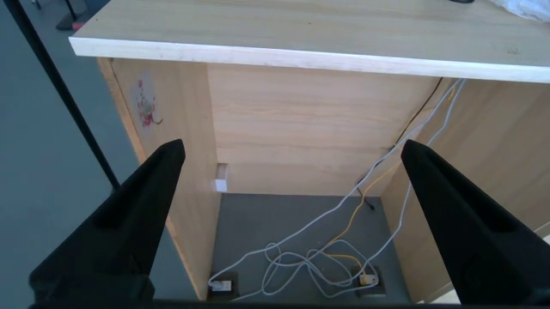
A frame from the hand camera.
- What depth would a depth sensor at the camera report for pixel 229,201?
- 125.5 centimeters
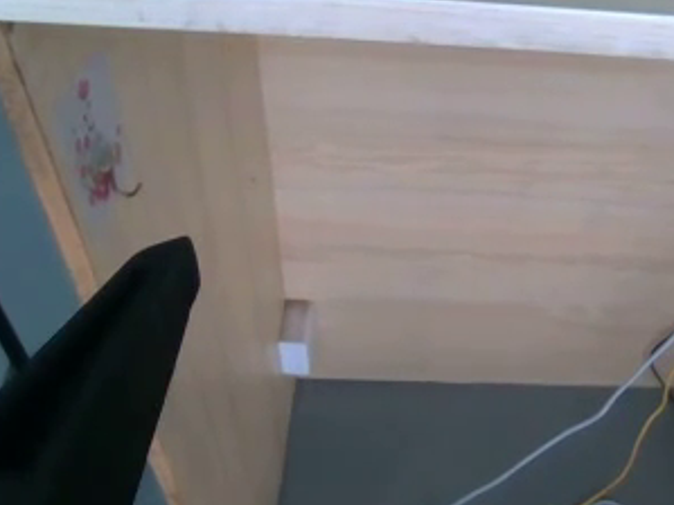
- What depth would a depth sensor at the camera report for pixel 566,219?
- 99.5 centimeters
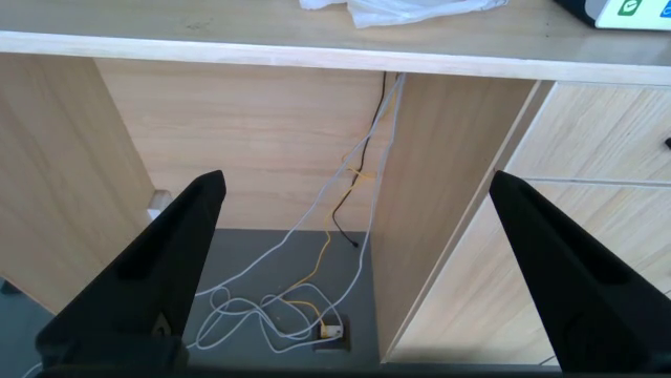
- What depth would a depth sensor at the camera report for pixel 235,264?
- 122.0 centimeters
